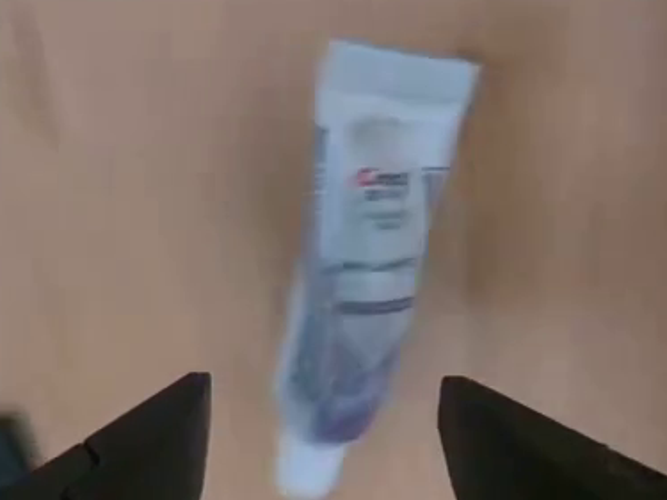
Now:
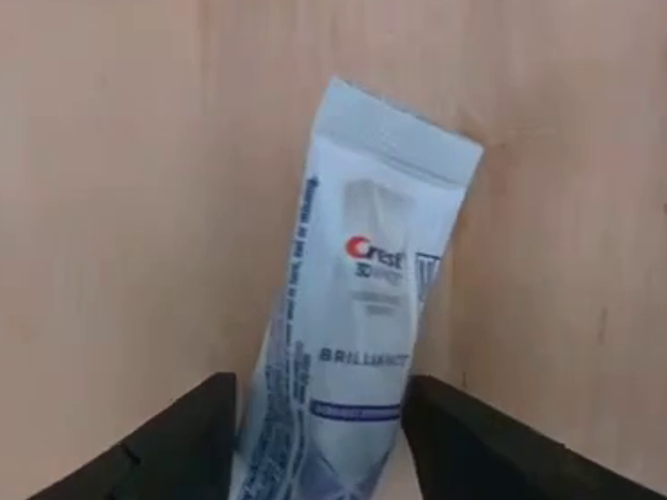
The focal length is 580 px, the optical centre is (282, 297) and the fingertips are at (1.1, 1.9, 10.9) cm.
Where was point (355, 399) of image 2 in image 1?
[372, 297]
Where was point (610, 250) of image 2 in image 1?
[603, 152]
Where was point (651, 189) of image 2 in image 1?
[638, 96]
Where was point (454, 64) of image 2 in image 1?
out of view
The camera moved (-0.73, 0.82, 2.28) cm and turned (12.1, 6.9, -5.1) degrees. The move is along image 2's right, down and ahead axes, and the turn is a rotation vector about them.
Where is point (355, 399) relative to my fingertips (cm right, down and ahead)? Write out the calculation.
Same point in image 1: (372, 297)
Lens distortion: small
With the camera's turn undone = (372, 297) rotated by (-12.1, -6.9, 5.1) degrees = (297, 426)
Parallax in x = 297 - 355 = -58 px
Pixels from centre = 297 - 282 = 15 px
Depth = (focal length * move right - pixels from centre * move ahead) / parallax = (580 * (-0.73) - 15 * 2.28) / (-58) = (-423.4 - 34.2) / (-58) = -457.6 / (-58) = 7.9 cm
Right of the camera = (x - centre x) * depth / focal length = (355 - 282) * 7.9 / 580 = 1.0 cm
Down from the camera = (y - centre y) * depth / focal length = (399 - 297) * 7.9 / 580 = 1.4 cm
Offset = (right, down, depth) - fingertips = (1.0, 1.4, 7.9) - (1.1, 1.9, 10.9) = (-0.1, -0.5, -3.0) cm
Between the fingers? maybe
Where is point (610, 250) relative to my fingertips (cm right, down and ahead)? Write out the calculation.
Same point in image 1: (603, 152)
Lens distortion: small
With the camera's turn undone = (603, 152) rotated by (-12.1, -6.9, 5.1) degrees = (516, 305)
Parallax in x = 516 - 610 = -94 px
Pixels from centre = 516 - 282 = 234 px
Depth = (focal length * move right - pixels from centre * move ahead) / parallax = (580 * (-0.73) - 234 * 2.28) / (-94) = (-423.4 - 533.52) / (-94) = -956.92 / (-94) = 10.2 cm
Right of the camera = (x - centre x) * depth / focal length = (610 - 282) * 10.2 / 580 = 5.8 cm
Down from the camera = (y - centre y) * depth / focal length = (250 - 297) * 10.2 / 580 = -0.8 cm
Offset = (right, down, depth) - fingertips = (5.8, -0.8, 10.2) - (1.1, 1.9, 10.9) = (4.7, -2.7, -0.7) cm
Between the fingers? no
